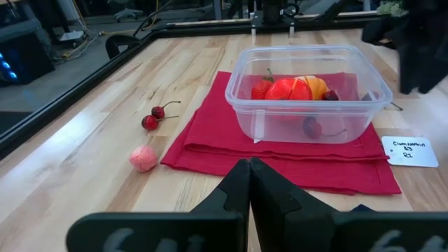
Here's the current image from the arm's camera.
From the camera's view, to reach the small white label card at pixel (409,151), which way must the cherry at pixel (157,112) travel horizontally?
right
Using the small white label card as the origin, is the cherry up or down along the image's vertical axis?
up
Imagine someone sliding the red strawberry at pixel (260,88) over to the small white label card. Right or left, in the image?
right
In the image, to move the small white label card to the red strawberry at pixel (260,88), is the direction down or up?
up
